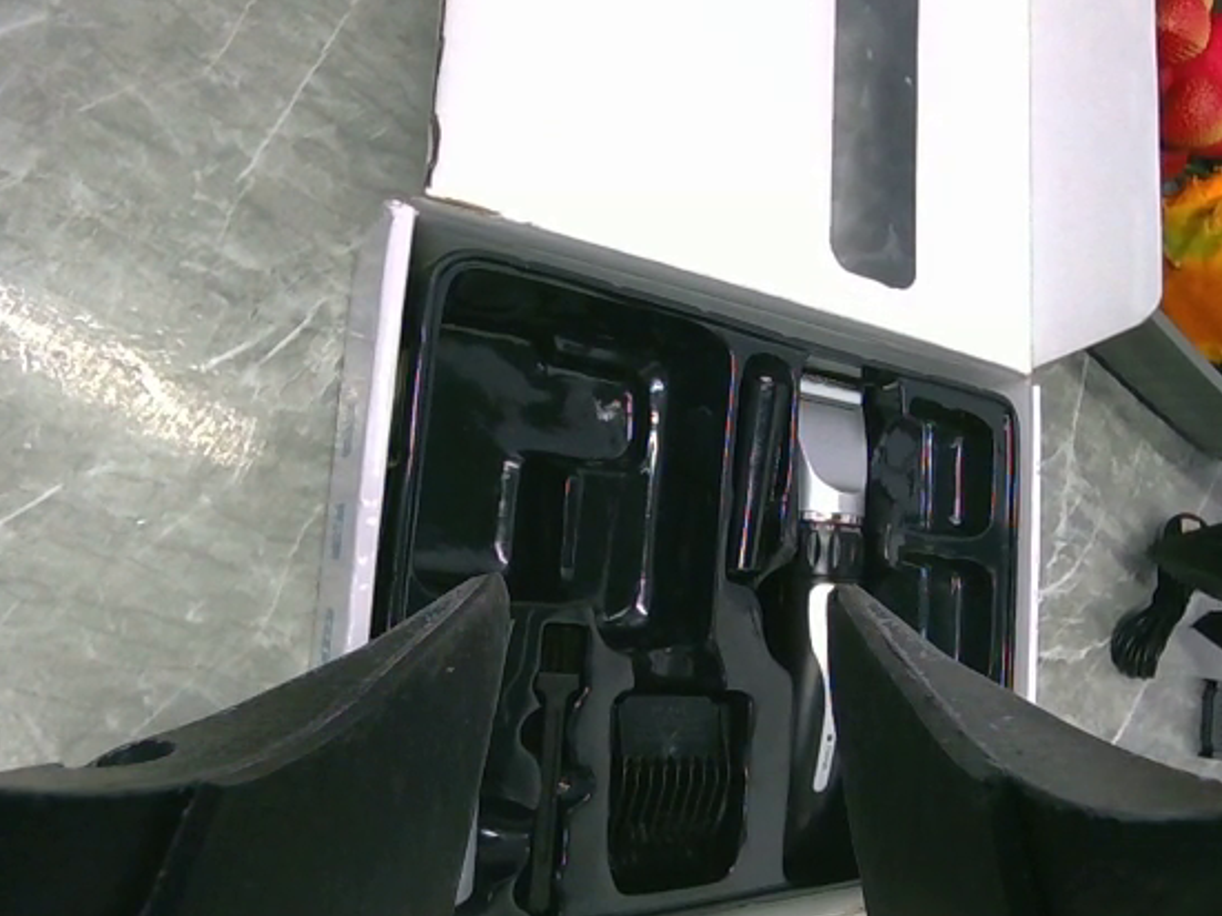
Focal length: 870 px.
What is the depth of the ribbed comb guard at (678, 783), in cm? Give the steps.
True span ~ 6.0 cm
Edge pixels: (676, 887), (681, 694)
Span in the image = sqrt((681 - 676)**2 + (887 - 694)**2) = 193 px
Distance = focal length * true span / span in the image = 870 * 6.0 / 193 = 27.0 cm
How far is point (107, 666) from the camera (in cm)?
23.8
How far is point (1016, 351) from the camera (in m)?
0.364
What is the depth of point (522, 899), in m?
0.243
